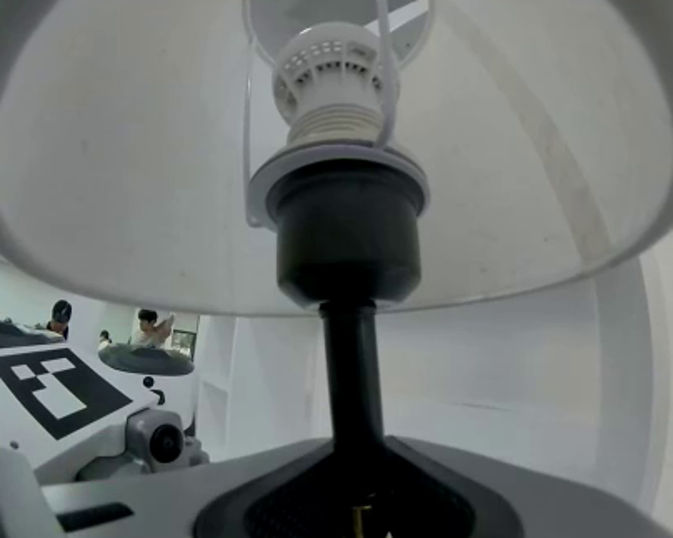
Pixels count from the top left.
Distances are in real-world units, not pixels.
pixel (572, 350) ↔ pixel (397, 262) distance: 418 millimetres
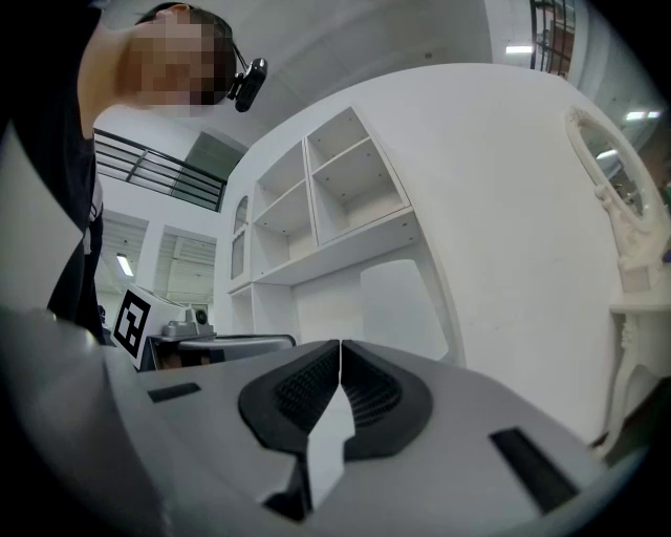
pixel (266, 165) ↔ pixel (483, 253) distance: 1898 millimetres
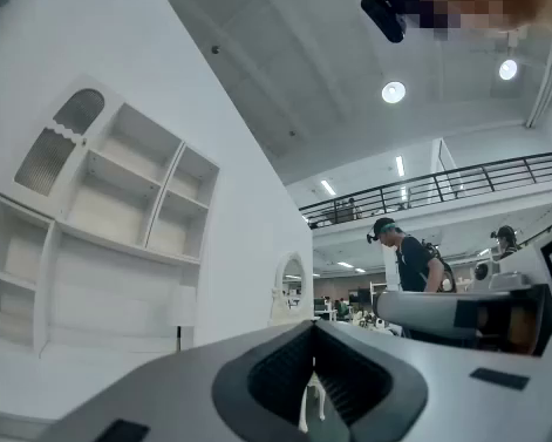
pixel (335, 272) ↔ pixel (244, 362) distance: 6766 millimetres
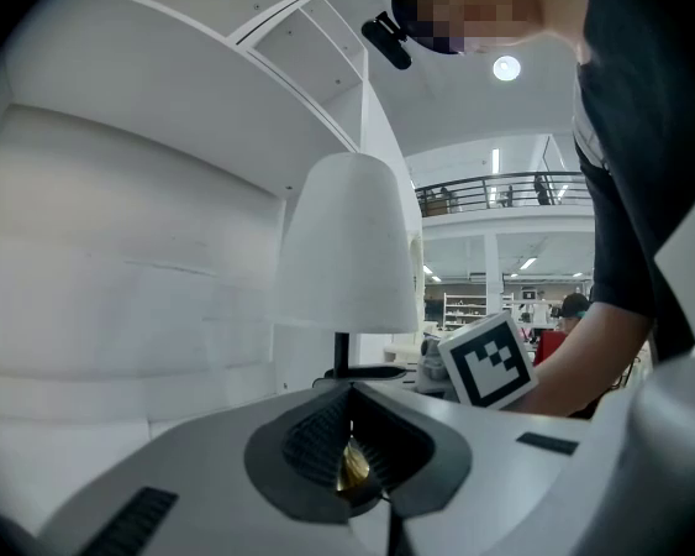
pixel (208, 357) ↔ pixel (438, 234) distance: 3646 millimetres
